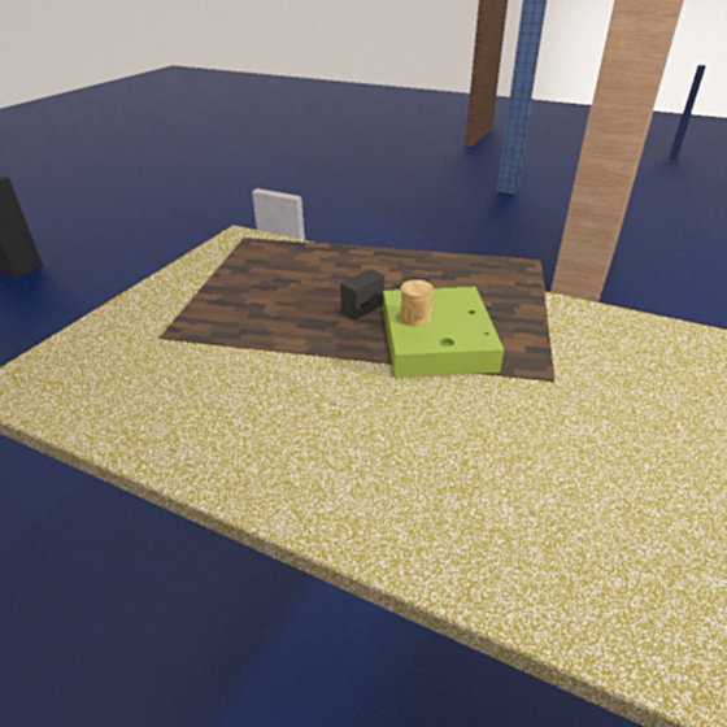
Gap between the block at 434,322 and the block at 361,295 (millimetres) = 12 mm
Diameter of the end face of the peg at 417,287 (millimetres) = 42 mm
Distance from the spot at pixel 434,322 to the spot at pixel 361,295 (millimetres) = 125 mm
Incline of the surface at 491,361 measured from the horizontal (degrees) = 90°
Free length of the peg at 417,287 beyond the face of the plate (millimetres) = 49 mm
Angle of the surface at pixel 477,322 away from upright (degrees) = 90°
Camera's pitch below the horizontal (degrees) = 37°
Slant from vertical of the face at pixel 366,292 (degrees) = 1°
